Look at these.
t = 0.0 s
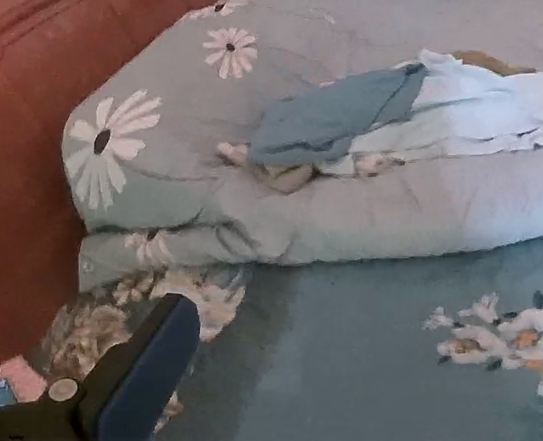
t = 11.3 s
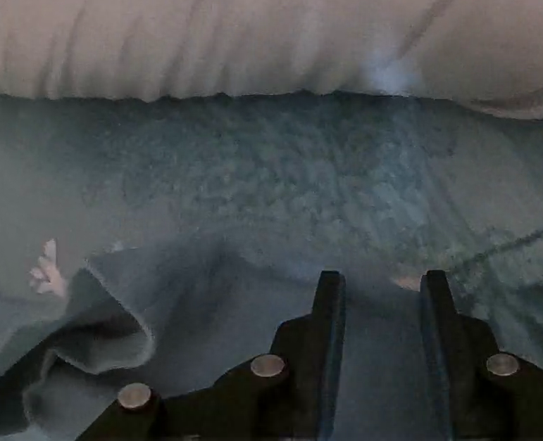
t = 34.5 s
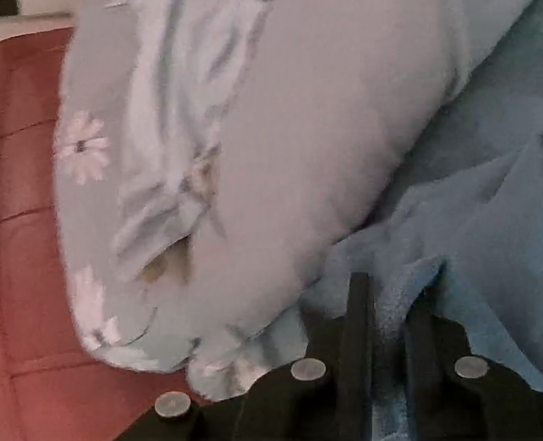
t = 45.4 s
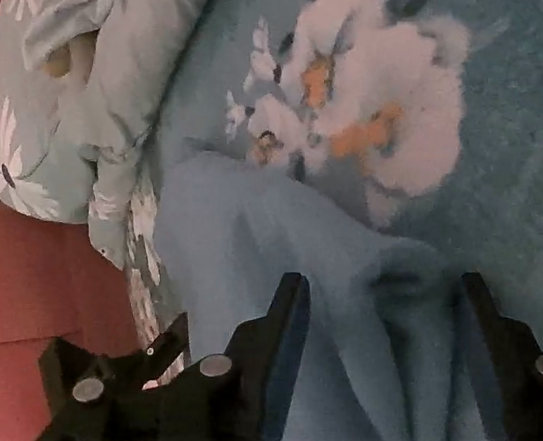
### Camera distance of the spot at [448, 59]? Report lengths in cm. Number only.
11.0

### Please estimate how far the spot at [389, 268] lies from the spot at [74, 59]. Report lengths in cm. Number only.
44.9

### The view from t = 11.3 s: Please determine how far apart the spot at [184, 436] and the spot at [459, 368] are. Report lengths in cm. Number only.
5.2

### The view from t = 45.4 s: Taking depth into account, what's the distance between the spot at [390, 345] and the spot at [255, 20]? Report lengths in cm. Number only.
17.6

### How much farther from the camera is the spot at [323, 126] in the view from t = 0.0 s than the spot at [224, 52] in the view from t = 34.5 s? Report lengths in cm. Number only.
31.7

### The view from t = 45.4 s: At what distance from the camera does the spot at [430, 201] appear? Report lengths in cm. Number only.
12.5

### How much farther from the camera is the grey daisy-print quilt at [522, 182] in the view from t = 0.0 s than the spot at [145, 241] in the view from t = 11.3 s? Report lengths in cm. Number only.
28.6

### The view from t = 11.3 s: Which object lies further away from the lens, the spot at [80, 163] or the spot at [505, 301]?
spot at [80, 163]

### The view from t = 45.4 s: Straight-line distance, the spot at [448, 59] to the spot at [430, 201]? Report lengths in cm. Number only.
4.3

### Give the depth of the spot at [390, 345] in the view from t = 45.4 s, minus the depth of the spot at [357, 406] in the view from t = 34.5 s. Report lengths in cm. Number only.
5.9

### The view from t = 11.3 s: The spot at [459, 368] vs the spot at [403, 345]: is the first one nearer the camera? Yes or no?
Yes.

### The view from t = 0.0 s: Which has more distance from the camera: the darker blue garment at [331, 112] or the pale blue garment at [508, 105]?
darker blue garment

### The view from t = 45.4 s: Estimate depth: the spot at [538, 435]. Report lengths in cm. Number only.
6.0

